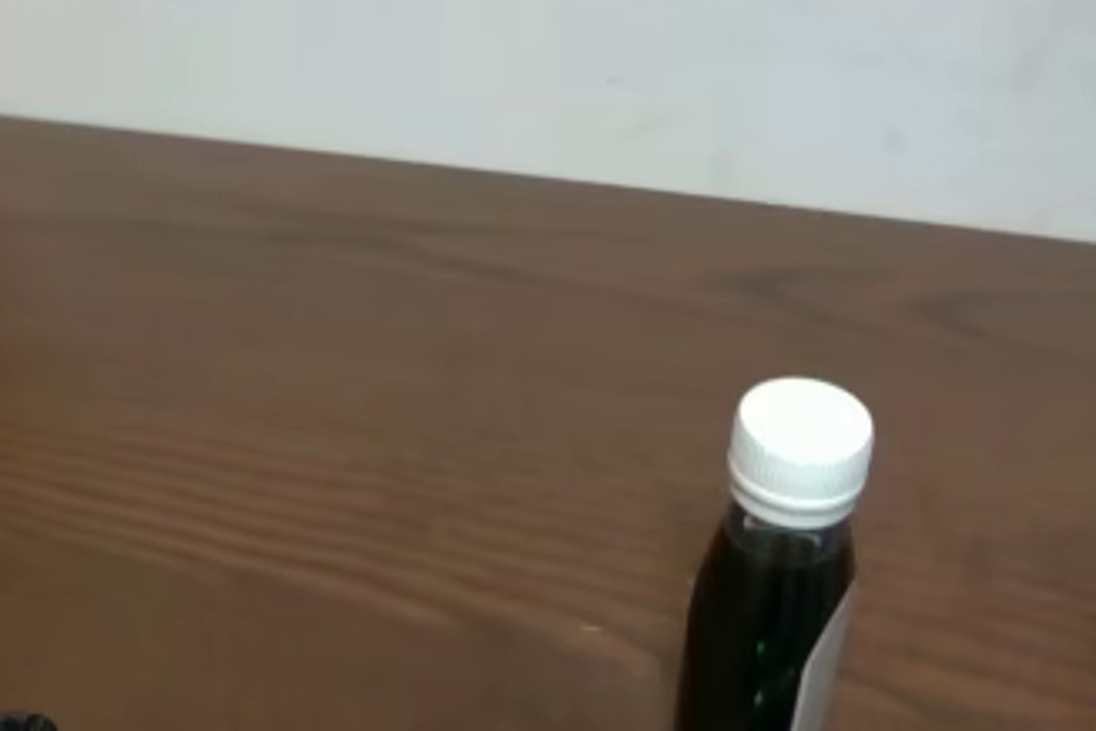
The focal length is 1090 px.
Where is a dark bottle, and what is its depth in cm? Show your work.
Position in the image: (772, 585)
Edge pixels: (699, 580), (846, 616)
Size in the image = sqrt((846 - 699)^2 + (616 - 580)^2) = 151 px
True size ≈ 3.4 cm
Distance = focal length * true size / size in the image = 1090 * 3.4 / 151 = 24.5 cm
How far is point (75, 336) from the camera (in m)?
0.47
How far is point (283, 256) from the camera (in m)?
0.54
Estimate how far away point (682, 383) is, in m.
0.45
